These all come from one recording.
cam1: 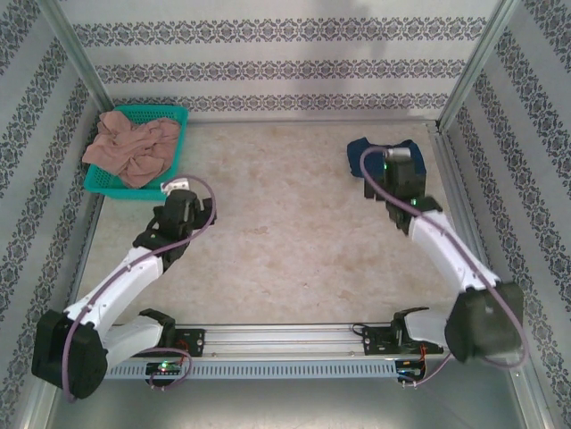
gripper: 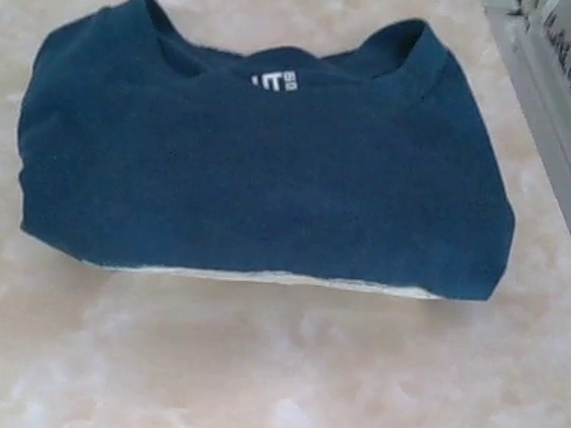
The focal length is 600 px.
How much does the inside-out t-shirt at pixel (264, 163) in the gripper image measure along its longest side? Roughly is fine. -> 24 cm
